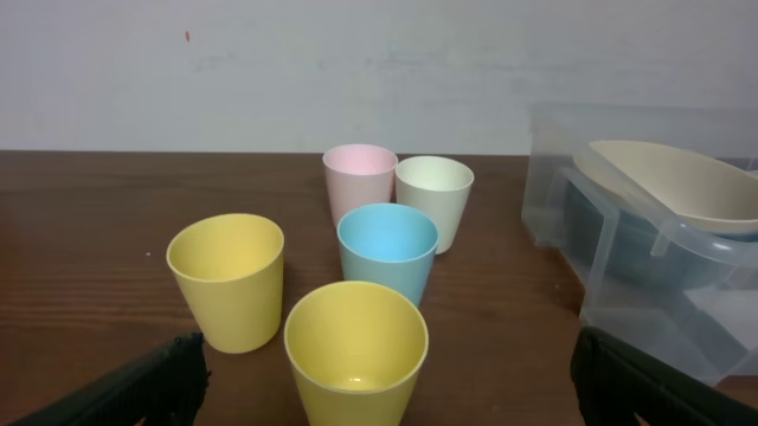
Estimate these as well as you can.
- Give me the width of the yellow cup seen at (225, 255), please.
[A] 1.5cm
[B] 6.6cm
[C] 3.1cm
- B
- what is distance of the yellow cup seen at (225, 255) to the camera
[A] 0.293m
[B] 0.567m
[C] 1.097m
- A
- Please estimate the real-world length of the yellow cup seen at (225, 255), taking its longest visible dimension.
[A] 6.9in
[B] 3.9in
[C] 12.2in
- B
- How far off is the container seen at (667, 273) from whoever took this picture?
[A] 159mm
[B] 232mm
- B
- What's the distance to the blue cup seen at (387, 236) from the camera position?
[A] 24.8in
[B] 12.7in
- B
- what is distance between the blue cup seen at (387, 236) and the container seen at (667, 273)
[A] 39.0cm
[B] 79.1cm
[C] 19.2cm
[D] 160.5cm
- C
